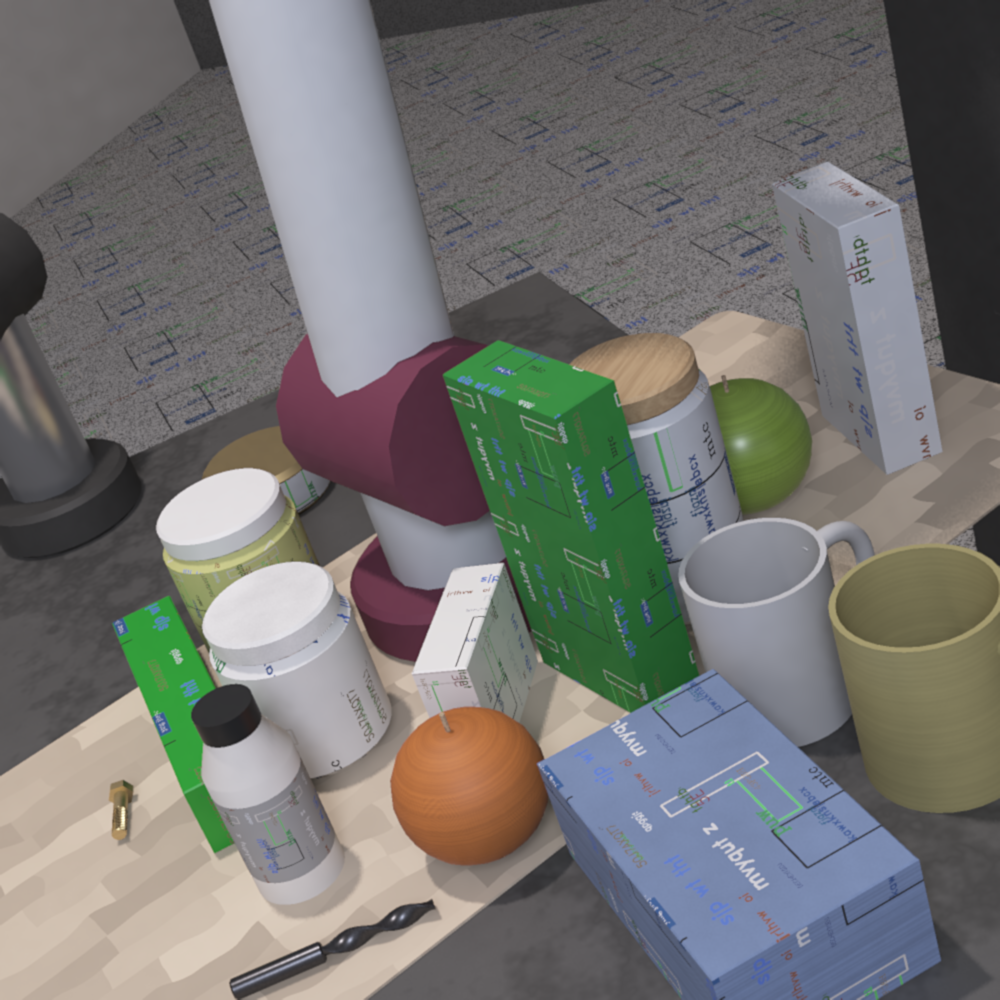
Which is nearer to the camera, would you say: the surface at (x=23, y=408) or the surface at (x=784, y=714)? the surface at (x=784, y=714)
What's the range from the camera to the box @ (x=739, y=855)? around 67.0 cm
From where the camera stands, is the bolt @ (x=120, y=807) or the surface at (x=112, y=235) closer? the bolt @ (x=120, y=807)
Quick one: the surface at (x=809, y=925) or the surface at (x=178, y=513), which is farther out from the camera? the surface at (x=178, y=513)
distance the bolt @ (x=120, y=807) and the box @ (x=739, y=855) around 37.7 cm
